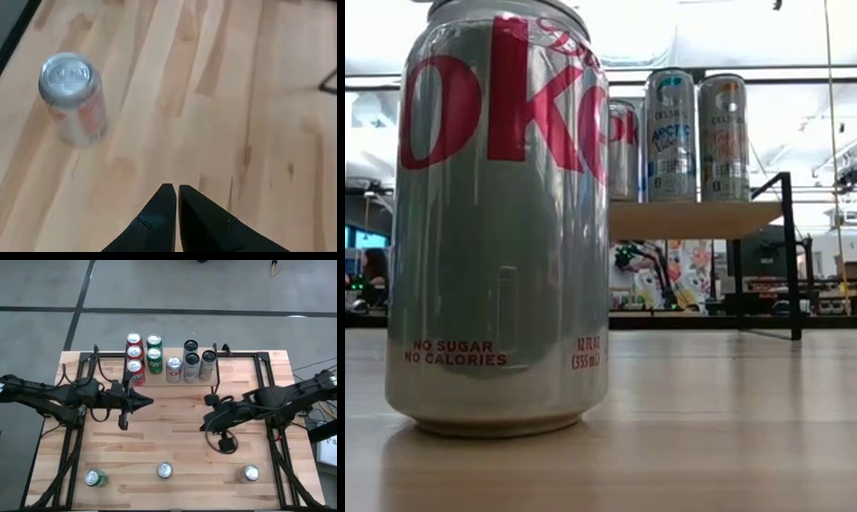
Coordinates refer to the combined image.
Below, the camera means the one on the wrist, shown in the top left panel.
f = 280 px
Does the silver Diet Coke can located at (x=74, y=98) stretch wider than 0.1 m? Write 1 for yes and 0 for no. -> 0
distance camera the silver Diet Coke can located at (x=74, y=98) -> approx. 27.7 cm
